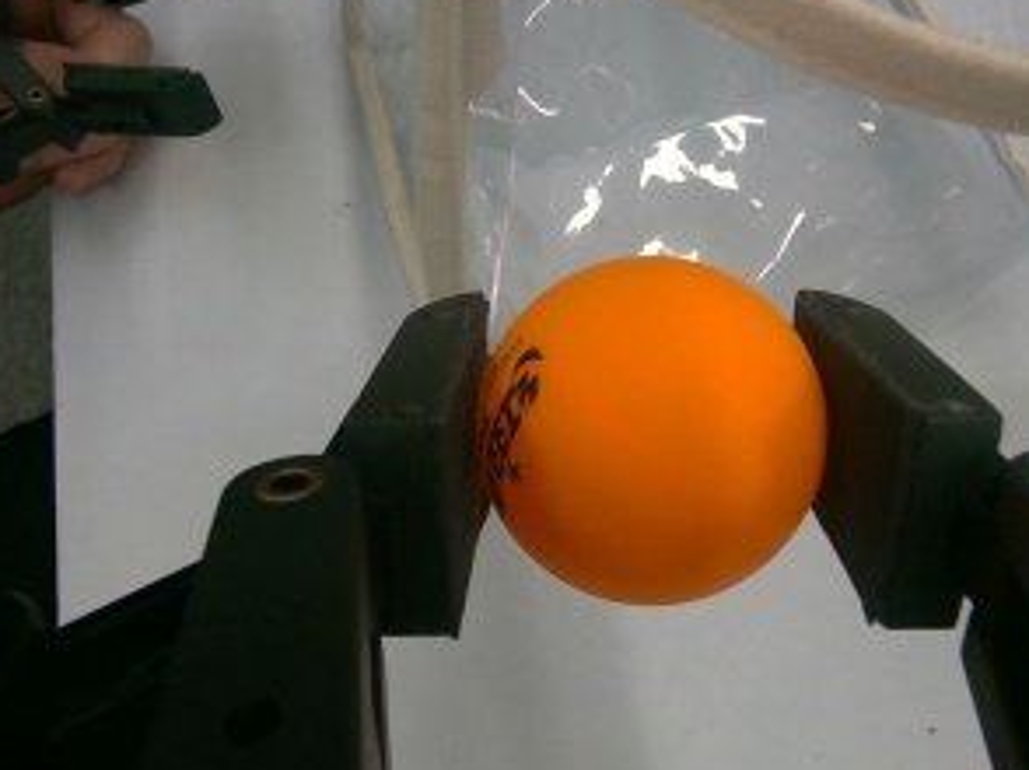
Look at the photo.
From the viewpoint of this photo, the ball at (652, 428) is 83 mm away.
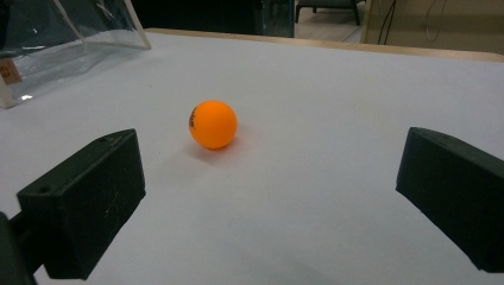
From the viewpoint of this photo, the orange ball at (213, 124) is 203 mm away.
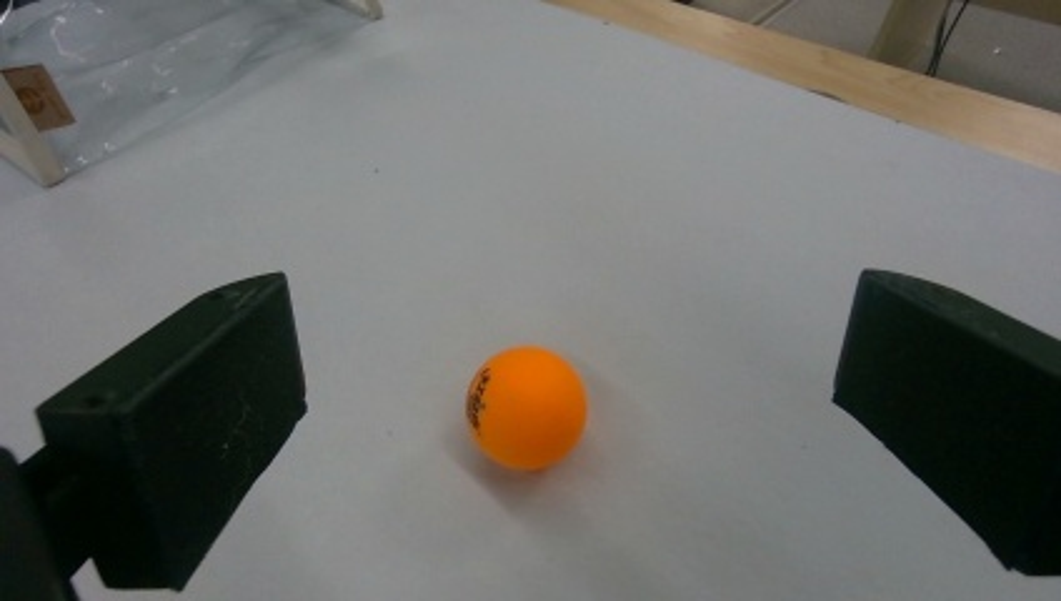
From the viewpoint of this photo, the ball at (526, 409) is 168 mm away.
